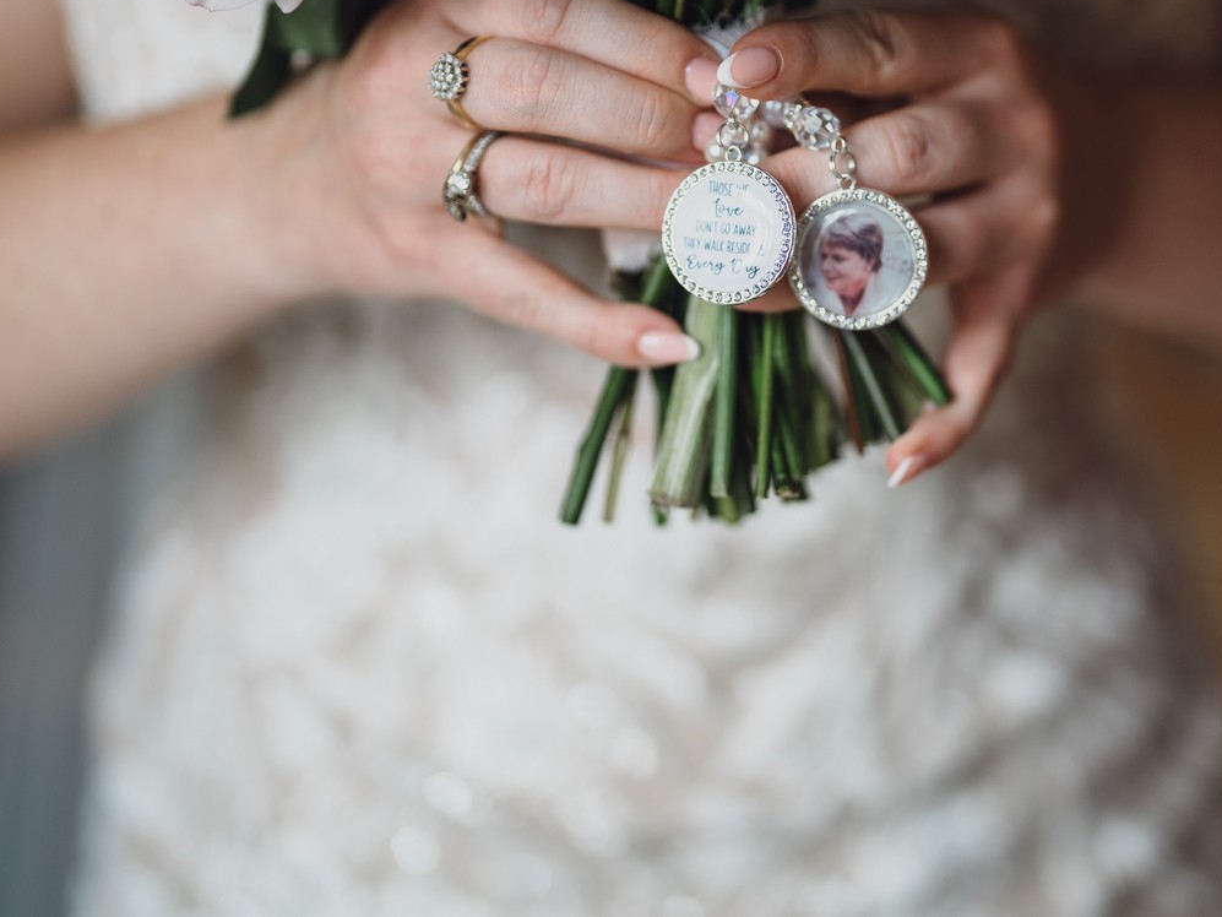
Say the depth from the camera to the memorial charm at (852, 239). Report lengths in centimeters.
39.1 cm.
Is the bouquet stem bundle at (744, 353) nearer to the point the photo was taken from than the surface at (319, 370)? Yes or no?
Yes.
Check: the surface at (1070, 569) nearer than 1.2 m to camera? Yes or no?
Yes.
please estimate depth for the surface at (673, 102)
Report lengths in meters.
0.385 m.
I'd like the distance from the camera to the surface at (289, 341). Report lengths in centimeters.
54.9 cm.
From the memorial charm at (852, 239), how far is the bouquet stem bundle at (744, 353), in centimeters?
4.5 cm.
